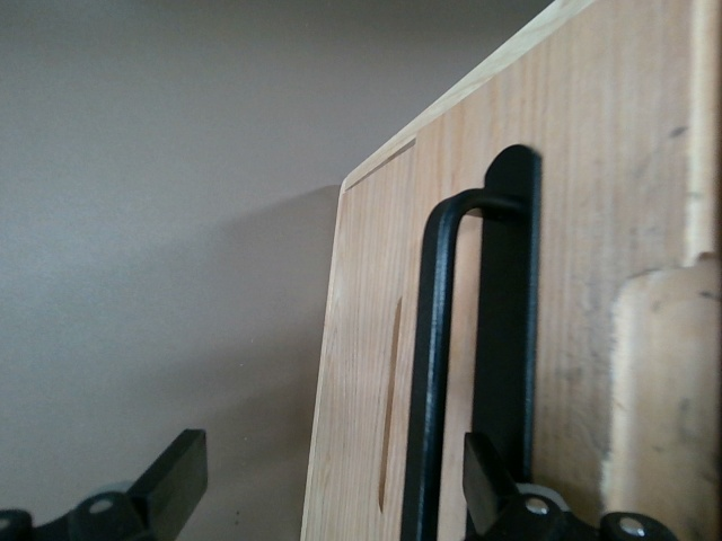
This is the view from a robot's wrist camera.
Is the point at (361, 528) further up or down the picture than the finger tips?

down

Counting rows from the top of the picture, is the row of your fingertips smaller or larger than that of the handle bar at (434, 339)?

larger

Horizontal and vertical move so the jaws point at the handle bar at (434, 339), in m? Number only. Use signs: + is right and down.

0.034, -0.037

